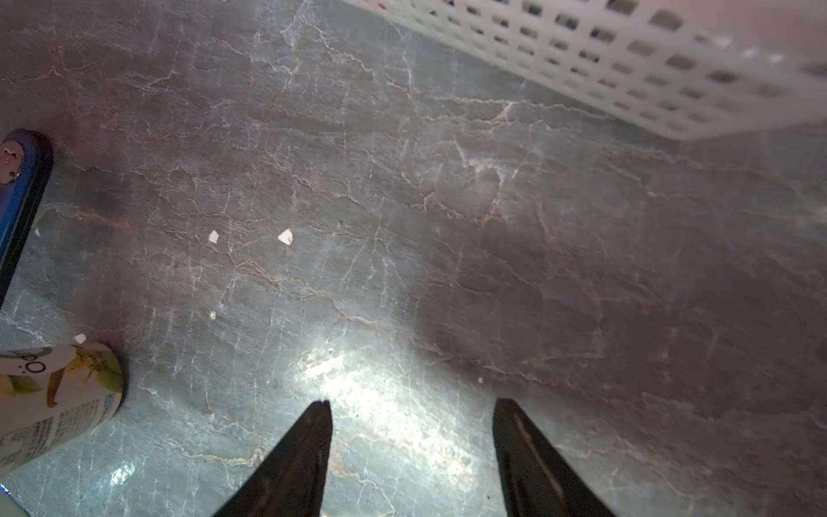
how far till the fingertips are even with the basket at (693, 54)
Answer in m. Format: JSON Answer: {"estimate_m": 0.027}
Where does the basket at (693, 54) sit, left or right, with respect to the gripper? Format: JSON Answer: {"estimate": "right"}
